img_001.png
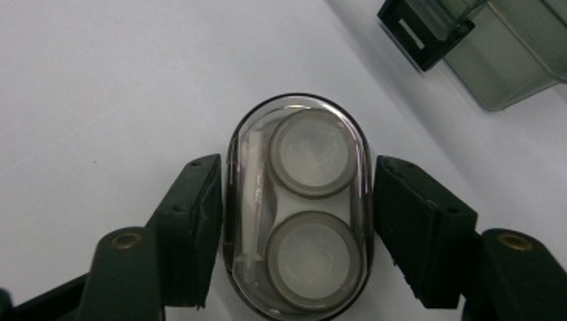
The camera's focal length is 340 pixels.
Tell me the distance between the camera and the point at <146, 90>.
116 millimetres
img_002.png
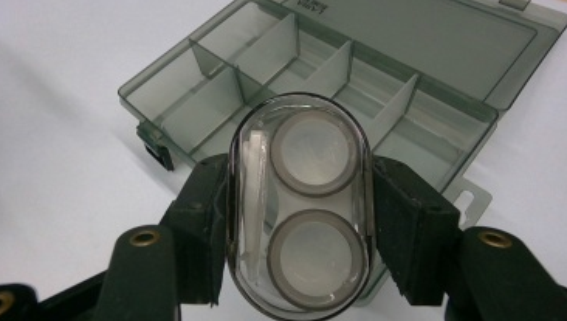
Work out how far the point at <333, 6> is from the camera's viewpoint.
293 millimetres
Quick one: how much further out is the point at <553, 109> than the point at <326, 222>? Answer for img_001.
29 millimetres
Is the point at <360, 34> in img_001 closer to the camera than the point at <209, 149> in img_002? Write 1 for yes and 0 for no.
1
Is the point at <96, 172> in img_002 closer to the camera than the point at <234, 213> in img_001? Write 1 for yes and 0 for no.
0
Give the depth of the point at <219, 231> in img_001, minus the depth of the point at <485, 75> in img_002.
-158 millimetres
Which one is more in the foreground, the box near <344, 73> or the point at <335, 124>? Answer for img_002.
The point at <335, 124>
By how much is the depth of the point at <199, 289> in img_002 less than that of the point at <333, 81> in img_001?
50 millimetres
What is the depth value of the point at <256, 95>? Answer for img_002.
227 millimetres
